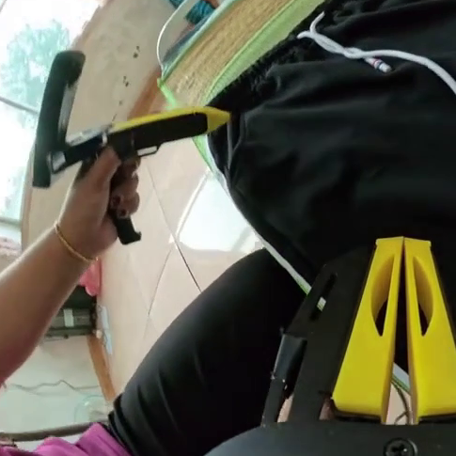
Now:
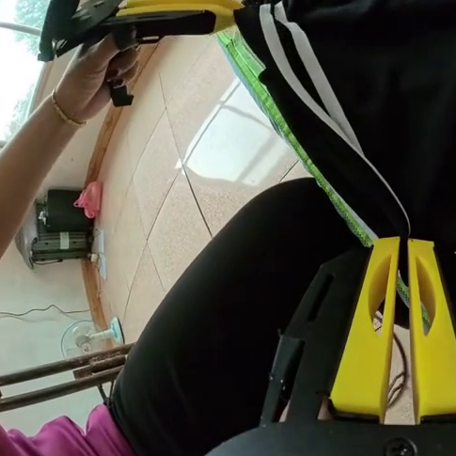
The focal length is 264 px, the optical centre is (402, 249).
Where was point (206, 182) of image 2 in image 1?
[200, 255]
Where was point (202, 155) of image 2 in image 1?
[193, 228]
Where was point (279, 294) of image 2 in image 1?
[251, 338]
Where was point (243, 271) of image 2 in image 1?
[219, 321]
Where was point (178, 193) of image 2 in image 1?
[173, 267]
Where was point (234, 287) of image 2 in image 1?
[214, 335]
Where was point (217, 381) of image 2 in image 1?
[207, 414]
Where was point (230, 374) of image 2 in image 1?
[217, 408]
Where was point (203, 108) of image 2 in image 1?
[189, 184]
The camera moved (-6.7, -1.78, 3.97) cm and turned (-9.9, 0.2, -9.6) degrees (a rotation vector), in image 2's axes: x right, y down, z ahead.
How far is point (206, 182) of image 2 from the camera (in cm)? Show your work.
Same point in image 1: (200, 255)
Lens distortion: too large to triangulate
Depth ≈ 101.1 cm
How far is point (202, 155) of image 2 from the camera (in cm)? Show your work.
Same point in image 1: (193, 228)
Lens distortion: too large to triangulate
Depth ≈ 102.9 cm
